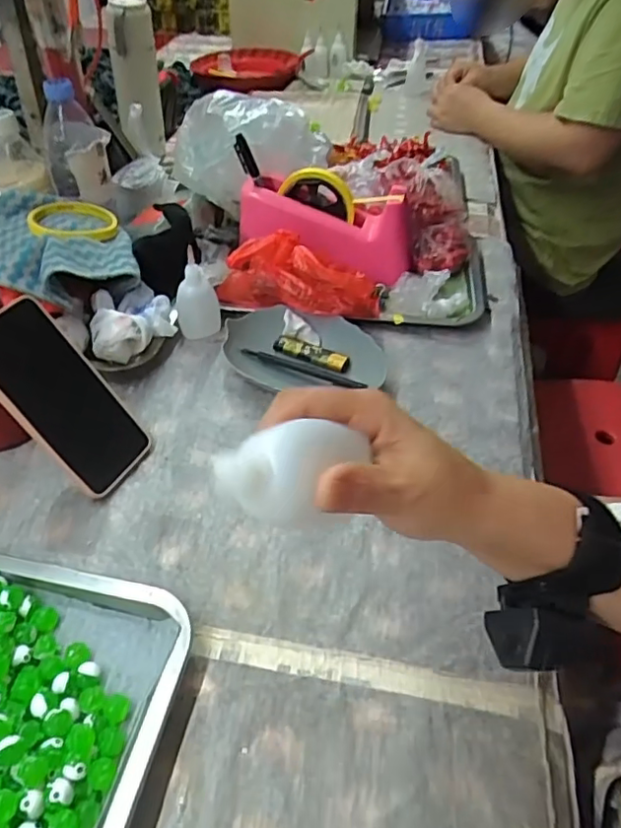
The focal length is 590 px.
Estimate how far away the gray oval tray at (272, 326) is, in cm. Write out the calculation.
Edge pixels: (223, 351), (379, 345)
Real size ≈ 15.6 cm
Apparent size = √((379 - 223)² + (351 - 345)²) = 156 px
Depth = focal length · real size / apparent size = 590 · 15.6 / 156 = 59.0 cm
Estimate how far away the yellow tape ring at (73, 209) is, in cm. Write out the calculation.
Edge pixels: (27, 216), (119, 224)
Real size ≈ 10.3 cm
Apparent size = √((119 - 27)² + (224 - 216)²) = 92 px
Depth = focal length · real size / apparent size = 590 · 10.3 / 92 = 66.1 cm
